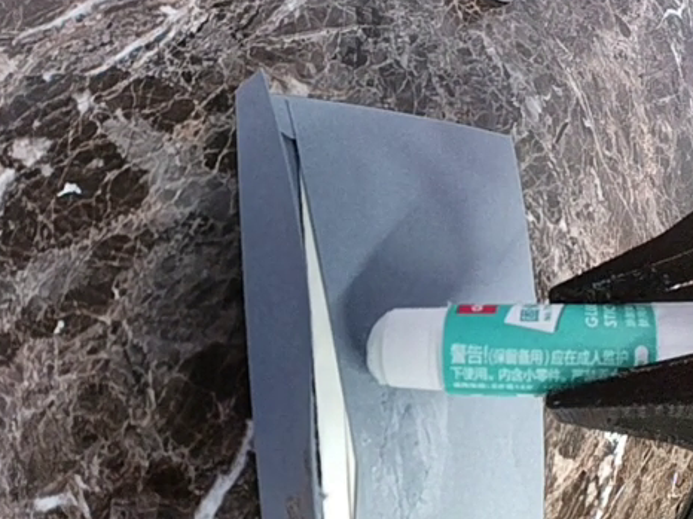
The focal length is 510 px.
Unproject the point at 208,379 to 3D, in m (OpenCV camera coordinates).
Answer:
(-0.036, 0.032, 0.128)

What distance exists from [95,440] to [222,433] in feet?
0.111

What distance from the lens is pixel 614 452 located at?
0.204 metres

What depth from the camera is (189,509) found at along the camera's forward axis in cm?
12.0

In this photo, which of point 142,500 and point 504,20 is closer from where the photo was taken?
point 142,500

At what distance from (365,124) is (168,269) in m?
0.076

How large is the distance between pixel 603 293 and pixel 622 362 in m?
0.018

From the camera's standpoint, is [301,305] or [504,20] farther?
[504,20]

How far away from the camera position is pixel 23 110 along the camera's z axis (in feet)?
0.373

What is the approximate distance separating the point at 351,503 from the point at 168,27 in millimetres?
151

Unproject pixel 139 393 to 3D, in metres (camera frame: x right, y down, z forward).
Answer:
(-0.053, 0.034, 0.119)

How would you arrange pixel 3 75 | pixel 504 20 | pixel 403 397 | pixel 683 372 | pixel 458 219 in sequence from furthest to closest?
pixel 504 20, pixel 458 219, pixel 403 397, pixel 3 75, pixel 683 372

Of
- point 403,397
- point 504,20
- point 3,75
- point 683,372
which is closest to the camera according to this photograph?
point 683,372

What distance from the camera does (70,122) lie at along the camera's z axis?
0.120 meters

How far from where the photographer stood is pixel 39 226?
113 mm

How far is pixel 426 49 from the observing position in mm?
180

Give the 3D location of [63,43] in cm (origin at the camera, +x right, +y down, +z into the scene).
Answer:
(-7.9, -6.3, 12.1)

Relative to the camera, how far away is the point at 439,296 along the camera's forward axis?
0.161m

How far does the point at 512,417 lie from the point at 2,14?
8.23 inches

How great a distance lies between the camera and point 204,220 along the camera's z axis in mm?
134

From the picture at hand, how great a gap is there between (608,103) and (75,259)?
252 mm

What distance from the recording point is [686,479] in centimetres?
24.0

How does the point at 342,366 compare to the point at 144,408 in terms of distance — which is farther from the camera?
the point at 342,366
